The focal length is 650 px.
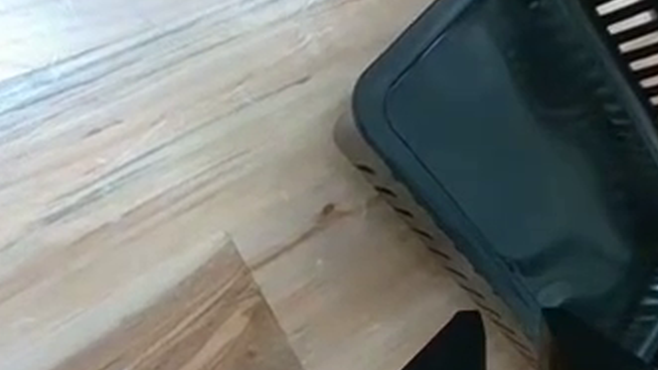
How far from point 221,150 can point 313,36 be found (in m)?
0.034

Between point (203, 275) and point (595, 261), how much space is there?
0.119 m

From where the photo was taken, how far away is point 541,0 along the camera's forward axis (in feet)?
0.590

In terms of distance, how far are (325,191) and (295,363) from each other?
4.1 centimetres

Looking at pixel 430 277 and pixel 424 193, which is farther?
pixel 430 277

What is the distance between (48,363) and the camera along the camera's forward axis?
136mm

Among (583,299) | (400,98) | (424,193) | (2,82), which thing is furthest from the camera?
(583,299)

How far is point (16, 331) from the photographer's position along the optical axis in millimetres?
135

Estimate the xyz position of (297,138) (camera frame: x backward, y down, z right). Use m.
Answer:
(-0.156, -0.011, -0.007)

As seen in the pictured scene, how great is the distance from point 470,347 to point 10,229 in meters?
0.093

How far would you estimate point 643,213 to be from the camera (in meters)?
0.198

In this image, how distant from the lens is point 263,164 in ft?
0.500

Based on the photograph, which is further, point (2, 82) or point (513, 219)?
point (513, 219)

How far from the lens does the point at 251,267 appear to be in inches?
5.96

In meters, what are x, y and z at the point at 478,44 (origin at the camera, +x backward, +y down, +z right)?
(-0.173, -0.038, 0.041)

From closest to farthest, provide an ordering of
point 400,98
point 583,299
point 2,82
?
point 2,82 → point 400,98 → point 583,299

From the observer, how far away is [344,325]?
0.524 feet

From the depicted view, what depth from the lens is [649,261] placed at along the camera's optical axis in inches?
7.86

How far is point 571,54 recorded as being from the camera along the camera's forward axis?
0.185 metres

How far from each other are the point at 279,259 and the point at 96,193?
0.040 meters

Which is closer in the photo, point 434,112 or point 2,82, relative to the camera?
point 2,82

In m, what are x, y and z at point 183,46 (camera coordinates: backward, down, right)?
(-0.146, -0.029, -0.030)

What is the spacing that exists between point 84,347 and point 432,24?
0.094 meters
